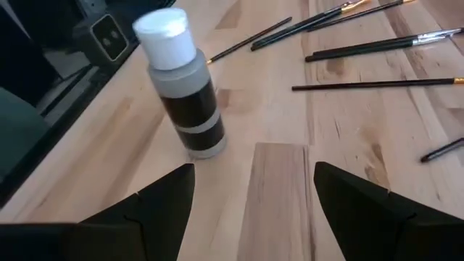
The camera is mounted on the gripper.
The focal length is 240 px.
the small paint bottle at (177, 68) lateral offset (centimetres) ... left: 4.2
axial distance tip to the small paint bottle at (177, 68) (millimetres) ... 36
